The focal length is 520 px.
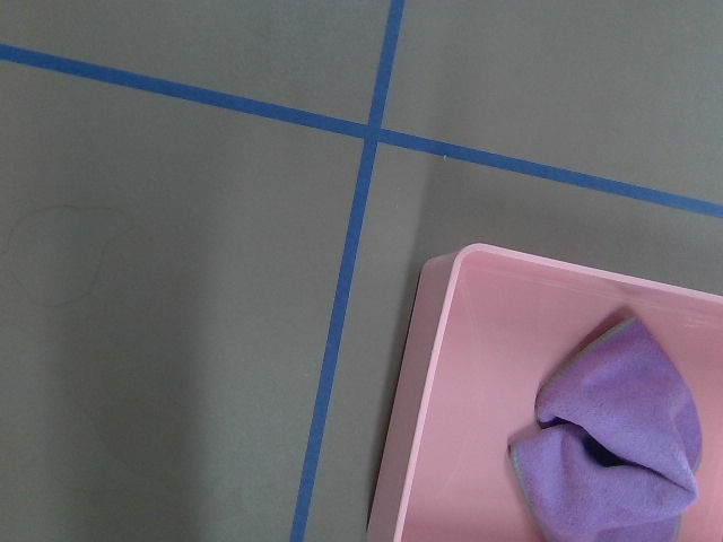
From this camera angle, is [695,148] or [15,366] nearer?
[15,366]

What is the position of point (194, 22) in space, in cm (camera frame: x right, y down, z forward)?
(-11.5, -17.0, 35.7)

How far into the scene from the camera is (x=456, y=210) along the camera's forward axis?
1.296 feet

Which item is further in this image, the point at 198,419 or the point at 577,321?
the point at 577,321

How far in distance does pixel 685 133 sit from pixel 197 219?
0.389 meters

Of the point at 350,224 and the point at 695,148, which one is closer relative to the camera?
the point at 350,224

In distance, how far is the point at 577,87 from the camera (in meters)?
0.405

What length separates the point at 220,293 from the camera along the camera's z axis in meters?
0.371

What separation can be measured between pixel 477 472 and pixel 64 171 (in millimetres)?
370

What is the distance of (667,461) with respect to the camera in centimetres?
38.8

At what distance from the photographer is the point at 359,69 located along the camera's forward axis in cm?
37.7

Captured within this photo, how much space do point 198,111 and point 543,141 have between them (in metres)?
0.258

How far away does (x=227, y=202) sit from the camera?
0.368 m

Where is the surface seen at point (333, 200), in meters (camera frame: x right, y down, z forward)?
(-0.020, -0.050, 0.380)

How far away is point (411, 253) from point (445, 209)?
0.042 m

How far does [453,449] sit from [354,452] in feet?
0.251

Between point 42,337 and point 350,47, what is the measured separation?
29.5 centimetres

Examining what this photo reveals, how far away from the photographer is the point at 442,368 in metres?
0.395

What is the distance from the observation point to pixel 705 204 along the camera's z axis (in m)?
0.428

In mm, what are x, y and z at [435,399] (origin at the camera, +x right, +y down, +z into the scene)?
(56, 99, 396)

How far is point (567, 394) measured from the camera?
397 millimetres
